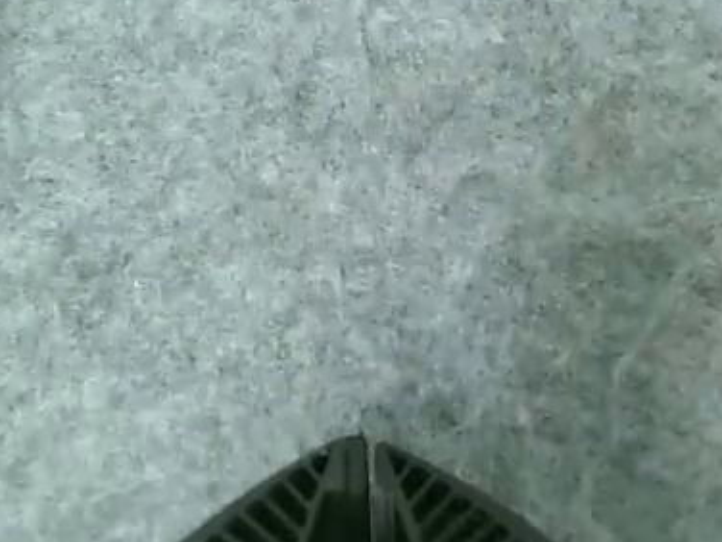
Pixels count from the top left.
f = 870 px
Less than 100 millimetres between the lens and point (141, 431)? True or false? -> False.
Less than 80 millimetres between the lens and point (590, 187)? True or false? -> False.
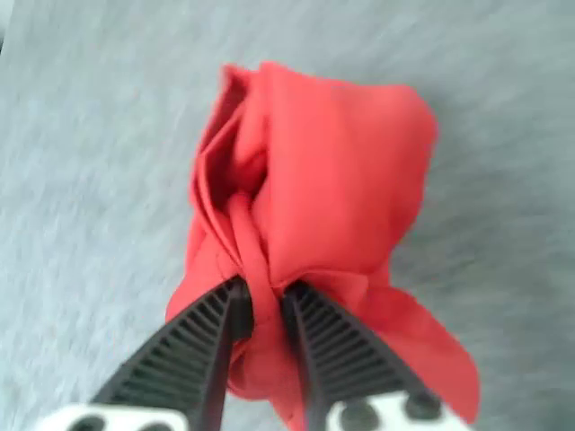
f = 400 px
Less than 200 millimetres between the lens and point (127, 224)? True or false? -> False.
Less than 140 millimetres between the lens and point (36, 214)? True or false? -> False.
